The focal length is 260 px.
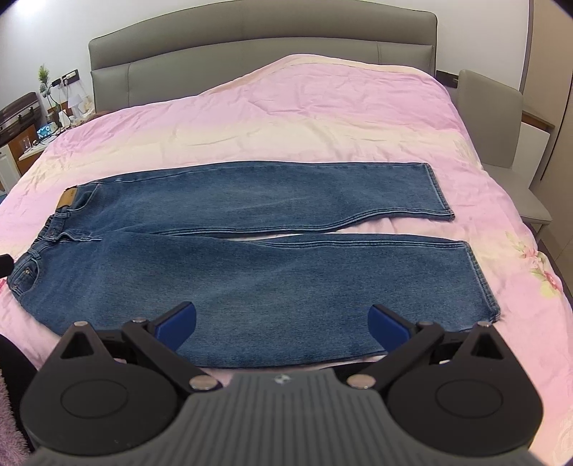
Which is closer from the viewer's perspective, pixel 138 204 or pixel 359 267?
pixel 359 267

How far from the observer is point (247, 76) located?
1006 millimetres

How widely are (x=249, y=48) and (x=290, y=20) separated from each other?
243 mm

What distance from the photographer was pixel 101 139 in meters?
0.794

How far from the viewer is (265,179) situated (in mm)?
561

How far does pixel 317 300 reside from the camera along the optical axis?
355 mm

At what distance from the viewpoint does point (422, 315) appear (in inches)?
12.71

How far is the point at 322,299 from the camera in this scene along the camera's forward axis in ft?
1.163

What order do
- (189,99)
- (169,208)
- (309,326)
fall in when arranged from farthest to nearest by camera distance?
(189,99)
(169,208)
(309,326)

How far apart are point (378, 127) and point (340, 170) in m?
0.279

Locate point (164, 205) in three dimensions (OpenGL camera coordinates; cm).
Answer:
(-24.9, 8.1, -52.5)

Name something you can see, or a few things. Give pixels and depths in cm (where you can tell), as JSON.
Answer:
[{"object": "fuzzy pink sleeve", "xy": [9, 412]}, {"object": "grey chair", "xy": [501, 118]}, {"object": "grey padded headboard", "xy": [250, 39], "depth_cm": 98.9}, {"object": "pink bedspread", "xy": [304, 118], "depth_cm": 76.0}]

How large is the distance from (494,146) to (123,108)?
1.918 m

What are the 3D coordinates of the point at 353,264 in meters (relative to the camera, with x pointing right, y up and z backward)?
(0.107, -0.031, -0.392)

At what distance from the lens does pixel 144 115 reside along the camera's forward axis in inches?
34.60

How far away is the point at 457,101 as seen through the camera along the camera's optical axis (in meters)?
0.861

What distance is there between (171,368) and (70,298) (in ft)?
1.510

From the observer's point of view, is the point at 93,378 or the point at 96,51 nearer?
the point at 93,378
